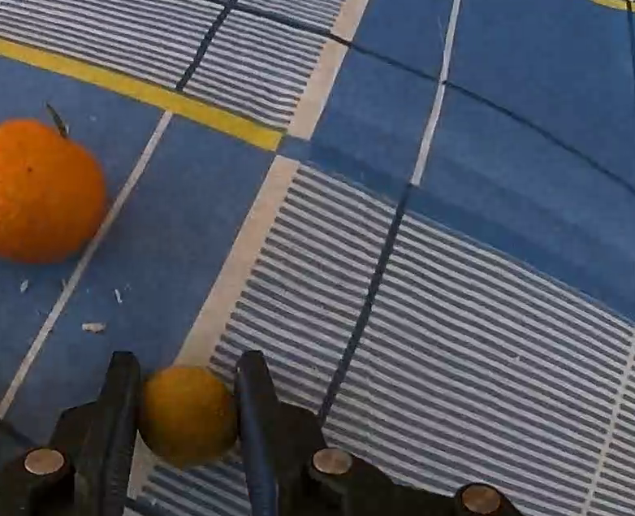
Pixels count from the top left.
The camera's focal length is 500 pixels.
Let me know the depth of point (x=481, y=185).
151 millimetres, roughly.
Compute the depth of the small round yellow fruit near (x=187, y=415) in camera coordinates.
104 millimetres.
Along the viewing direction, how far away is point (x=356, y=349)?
I'd estimate 130 millimetres.
